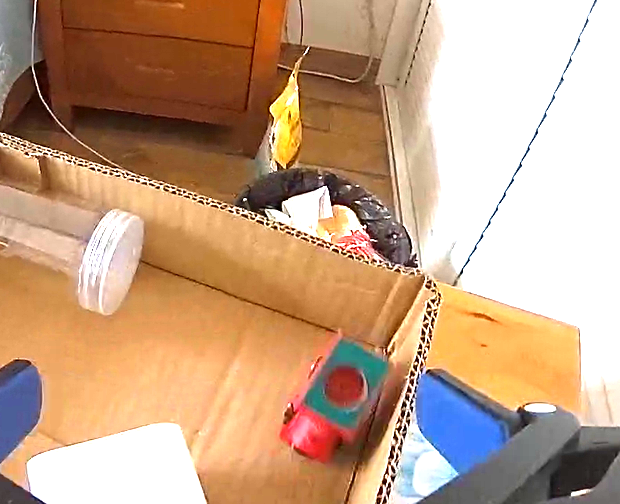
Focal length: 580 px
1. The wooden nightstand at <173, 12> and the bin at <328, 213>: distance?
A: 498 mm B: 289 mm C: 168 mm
A
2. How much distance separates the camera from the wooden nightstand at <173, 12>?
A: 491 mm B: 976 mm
B
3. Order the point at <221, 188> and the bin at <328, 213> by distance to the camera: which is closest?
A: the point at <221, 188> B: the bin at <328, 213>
B
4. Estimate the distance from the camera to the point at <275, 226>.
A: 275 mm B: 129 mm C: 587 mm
A
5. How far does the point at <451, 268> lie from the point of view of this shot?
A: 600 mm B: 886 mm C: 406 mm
B
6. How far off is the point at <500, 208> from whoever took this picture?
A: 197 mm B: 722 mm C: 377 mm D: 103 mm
B
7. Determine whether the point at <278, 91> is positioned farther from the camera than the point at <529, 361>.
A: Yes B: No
A
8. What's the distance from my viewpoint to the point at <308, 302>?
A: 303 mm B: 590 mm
A
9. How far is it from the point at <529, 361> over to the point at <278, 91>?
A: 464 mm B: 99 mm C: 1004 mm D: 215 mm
C
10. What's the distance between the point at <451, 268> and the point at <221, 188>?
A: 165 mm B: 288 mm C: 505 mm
C
